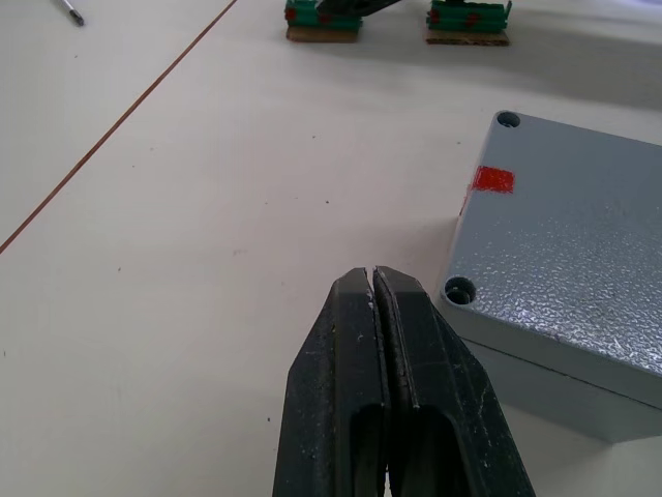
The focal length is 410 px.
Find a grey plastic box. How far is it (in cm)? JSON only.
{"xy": [554, 261], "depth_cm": 10.3}
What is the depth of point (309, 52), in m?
0.251
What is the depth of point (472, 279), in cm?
10.1
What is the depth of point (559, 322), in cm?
9.4
